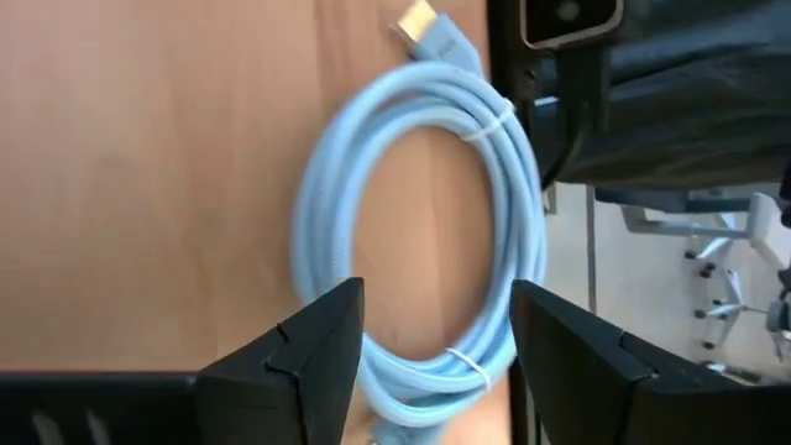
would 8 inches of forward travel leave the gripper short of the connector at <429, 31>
no

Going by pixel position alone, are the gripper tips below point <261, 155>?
Yes.

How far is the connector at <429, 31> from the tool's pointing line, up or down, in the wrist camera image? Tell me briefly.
Go 3.0 inches up.

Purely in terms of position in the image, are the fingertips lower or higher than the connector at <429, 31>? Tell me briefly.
The fingertips are lower in the image.

